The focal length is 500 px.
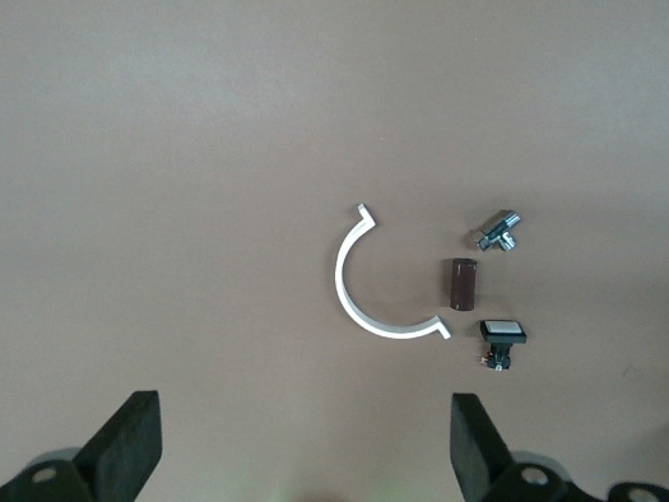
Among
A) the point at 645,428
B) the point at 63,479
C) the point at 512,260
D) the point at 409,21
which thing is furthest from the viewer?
the point at 645,428

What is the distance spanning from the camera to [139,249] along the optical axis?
64.2 cm

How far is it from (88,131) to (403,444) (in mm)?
584

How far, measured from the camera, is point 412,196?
0.608m

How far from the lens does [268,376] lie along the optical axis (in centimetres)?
67.6

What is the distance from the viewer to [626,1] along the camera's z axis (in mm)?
544

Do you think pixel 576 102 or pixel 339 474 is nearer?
pixel 576 102

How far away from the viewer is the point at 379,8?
0.558m

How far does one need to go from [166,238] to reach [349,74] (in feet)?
1.017

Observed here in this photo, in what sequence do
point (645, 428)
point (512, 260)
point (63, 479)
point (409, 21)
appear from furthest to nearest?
point (645, 428) > point (512, 260) > point (409, 21) > point (63, 479)

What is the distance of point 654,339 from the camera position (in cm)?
63.7

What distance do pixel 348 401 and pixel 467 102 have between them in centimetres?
41.8

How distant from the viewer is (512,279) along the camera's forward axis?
0.627m

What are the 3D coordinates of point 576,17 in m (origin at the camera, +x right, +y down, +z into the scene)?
(0.277, -0.267, 0.550)

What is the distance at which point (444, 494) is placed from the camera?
706 millimetres

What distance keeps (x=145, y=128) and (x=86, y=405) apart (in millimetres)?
401

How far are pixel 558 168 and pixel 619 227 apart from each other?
0.355ft

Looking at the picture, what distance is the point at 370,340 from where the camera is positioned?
0.656m

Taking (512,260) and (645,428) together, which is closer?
(512,260)

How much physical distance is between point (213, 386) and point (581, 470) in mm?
522

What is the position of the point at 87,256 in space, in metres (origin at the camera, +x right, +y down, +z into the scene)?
(-0.325, 0.007, 0.648)

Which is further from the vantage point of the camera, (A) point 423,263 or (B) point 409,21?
(A) point 423,263

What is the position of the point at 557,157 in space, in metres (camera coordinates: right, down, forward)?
(0.269, -0.113, 0.588)
